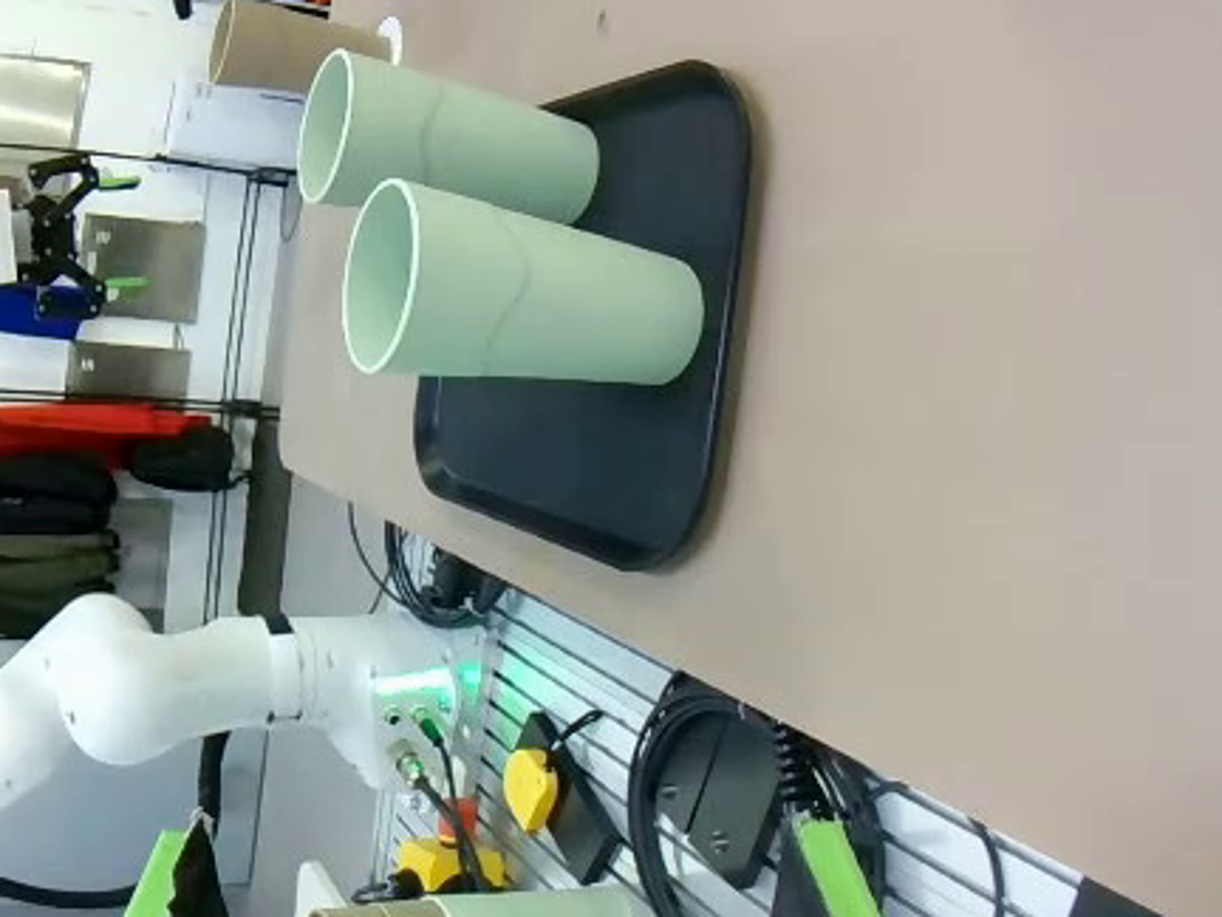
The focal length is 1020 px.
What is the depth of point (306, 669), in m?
0.961
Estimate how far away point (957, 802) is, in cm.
34.4
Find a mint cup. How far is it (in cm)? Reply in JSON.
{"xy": [459, 287], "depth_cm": 41.4}
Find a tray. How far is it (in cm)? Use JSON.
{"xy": [598, 471], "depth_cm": 56.7}
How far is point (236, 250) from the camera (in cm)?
421.5
